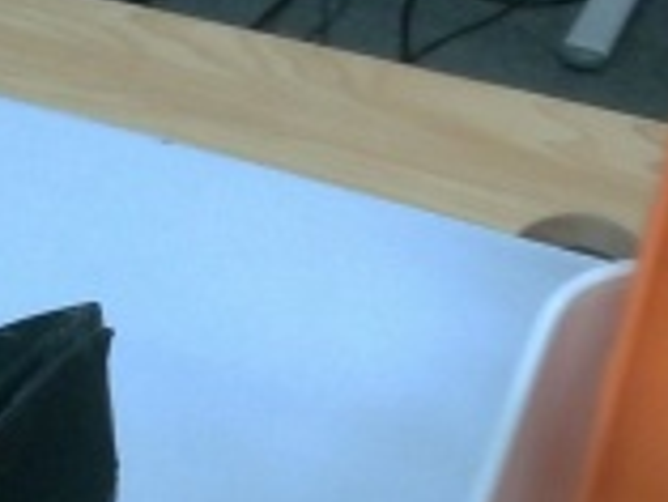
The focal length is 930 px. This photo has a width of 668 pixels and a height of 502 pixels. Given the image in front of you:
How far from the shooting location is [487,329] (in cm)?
27.2

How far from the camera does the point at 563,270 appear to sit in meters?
0.285

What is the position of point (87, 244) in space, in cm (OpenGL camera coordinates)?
(-8.0, 0.2, -31.2)

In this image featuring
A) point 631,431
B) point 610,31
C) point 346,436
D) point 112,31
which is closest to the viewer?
point 631,431

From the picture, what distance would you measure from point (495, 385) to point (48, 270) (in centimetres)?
14.8

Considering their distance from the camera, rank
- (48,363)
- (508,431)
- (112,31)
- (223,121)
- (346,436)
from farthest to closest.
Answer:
(112,31) → (223,121) → (346,436) → (508,431) → (48,363)

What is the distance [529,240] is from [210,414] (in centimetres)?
12.7

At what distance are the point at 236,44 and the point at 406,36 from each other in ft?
3.598

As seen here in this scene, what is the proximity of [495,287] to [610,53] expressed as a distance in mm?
1217

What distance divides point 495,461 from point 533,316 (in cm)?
14.0

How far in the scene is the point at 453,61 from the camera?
4.664 ft

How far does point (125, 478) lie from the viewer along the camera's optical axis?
0.250 meters

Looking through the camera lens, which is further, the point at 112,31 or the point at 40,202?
the point at 112,31

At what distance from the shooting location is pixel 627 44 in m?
1.415

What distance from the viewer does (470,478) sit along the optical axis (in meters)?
0.239

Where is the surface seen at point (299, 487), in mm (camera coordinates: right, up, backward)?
(-8, -62, -243)

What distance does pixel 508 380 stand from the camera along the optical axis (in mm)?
259

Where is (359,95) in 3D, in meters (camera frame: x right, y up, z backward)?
(0.012, 0.064, -0.387)

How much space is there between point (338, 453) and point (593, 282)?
112 millimetres

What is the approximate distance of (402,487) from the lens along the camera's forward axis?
24.0 cm

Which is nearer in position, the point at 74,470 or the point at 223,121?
the point at 74,470

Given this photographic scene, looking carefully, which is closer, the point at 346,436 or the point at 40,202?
the point at 346,436

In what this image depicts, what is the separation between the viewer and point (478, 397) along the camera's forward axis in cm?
25.6
